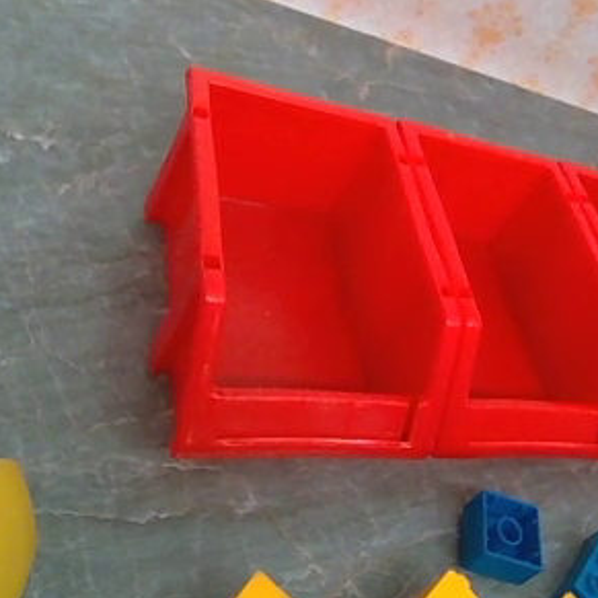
A grasp on the blue brick near (x=498, y=525) requires a jaw opening of about 38 millimeters.
Seen from the camera, the blue brick near (x=498, y=525) lies at a depth of 372 millimeters.
